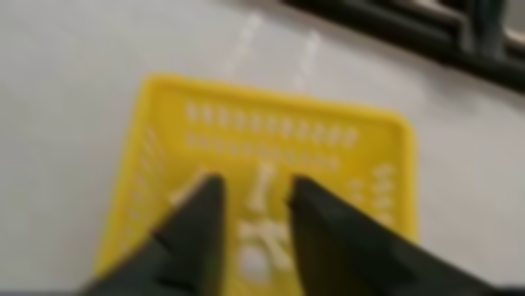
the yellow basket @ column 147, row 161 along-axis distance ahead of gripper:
7.8 cm.
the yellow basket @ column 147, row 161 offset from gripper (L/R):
4.3 cm left.
